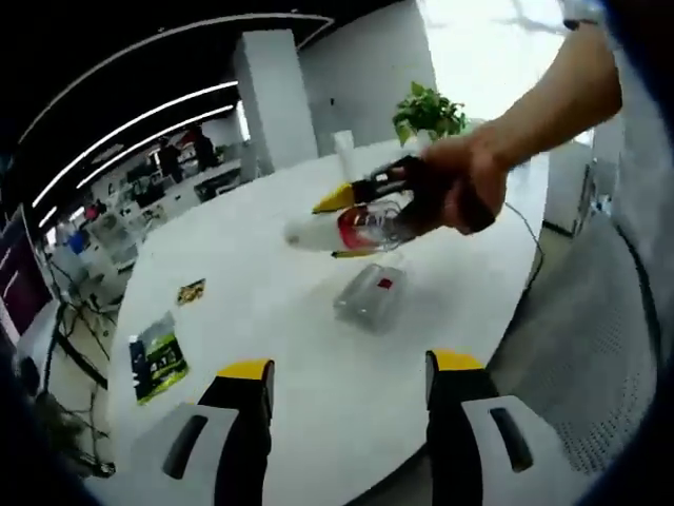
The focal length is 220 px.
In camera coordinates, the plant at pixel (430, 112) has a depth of 32.0 in.
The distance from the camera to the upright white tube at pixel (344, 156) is 17.1 in.
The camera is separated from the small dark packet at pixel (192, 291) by 13.9 in.
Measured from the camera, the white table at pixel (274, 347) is 9.5 in away.
